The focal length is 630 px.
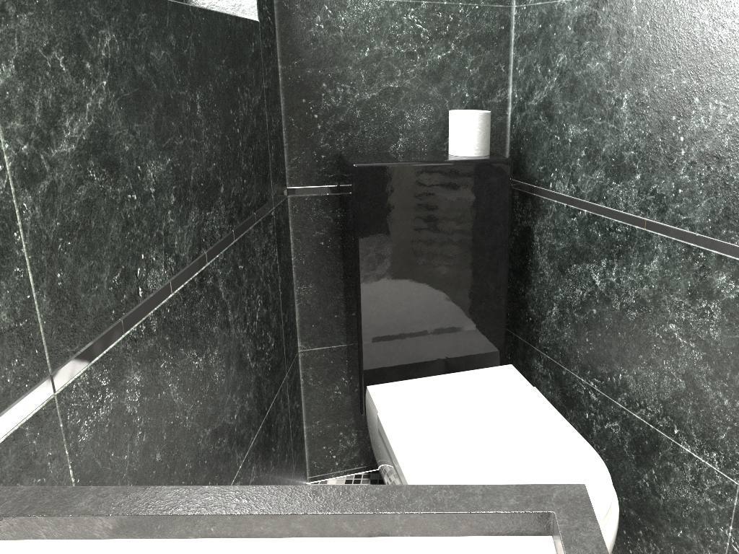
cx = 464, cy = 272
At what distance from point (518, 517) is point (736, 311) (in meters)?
1.01

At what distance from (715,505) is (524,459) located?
49 cm

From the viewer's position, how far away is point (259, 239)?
1.64 meters

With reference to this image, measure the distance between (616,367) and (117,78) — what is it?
141 cm

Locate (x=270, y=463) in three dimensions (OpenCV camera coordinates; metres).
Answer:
(-0.54, 0.54, 1.77)

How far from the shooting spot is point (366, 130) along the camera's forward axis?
6.46 ft

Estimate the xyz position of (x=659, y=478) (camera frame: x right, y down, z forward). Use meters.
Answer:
(0.53, 0.56, 1.71)

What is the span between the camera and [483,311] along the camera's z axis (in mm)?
2030

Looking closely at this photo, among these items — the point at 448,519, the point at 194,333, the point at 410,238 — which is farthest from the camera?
the point at 410,238

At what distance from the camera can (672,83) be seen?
1489 mm

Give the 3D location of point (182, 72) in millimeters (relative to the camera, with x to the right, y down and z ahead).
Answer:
(-513, -364, 1149)

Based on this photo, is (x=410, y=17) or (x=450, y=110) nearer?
(x=410, y=17)

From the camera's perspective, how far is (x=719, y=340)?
147cm

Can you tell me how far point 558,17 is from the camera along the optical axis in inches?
71.8

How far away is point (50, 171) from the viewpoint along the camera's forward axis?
763 millimetres

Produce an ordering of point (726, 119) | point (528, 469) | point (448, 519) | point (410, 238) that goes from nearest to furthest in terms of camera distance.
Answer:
point (448, 519) < point (726, 119) < point (528, 469) < point (410, 238)

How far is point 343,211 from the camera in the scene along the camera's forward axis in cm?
196

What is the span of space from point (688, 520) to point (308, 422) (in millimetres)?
1266

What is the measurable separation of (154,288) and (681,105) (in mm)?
1183

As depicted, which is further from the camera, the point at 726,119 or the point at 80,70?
the point at 726,119

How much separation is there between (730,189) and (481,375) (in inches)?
37.4

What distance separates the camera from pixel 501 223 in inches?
77.1

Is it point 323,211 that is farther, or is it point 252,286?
point 323,211
